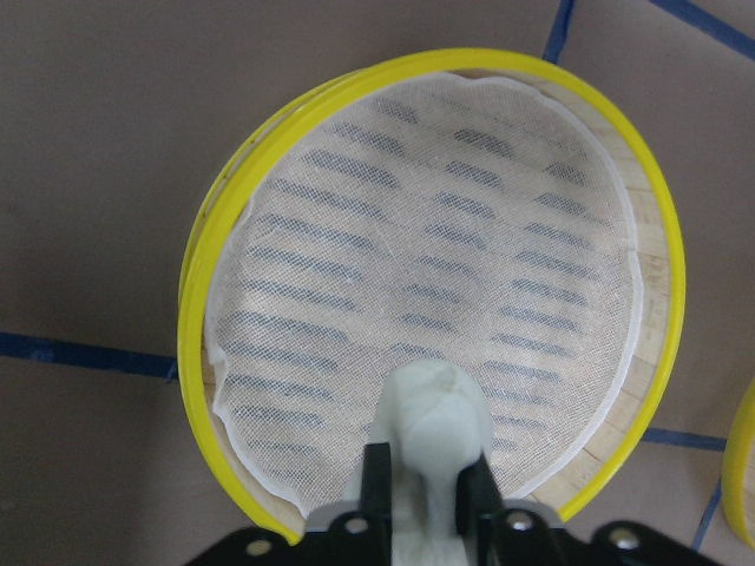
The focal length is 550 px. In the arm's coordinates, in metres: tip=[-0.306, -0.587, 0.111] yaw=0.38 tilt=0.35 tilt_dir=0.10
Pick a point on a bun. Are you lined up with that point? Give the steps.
Bun: pixel (431, 413)
Going straight down, the gripper lands at: (423, 481)
Offset right in the picture ≈ 0.003 m
Offset up in the picture ≈ 0.019 m
Picture right, in the arm's axes = (cos(yaw), sin(yaw)) = (cos(0.38), sin(0.38)) = (0.929, 0.371)
Picture up, in the arm's axes = (-sin(yaw), cos(yaw)) = (-0.371, 0.929)
Move = offset right × picture right + offset up × picture up = 0.003 × (0.929, 0.371) + 0.019 × (-0.371, 0.929) = (-0.004, 0.019) m
Goal = tip + move = (-0.306, -0.587) + (-0.004, 0.019) = (-0.310, -0.568) m
Length of the move = √((-0.004)² + 0.019²) = 0.019 m
Lined up (within 0.02 m)? 0.019 < 0.02, so yes
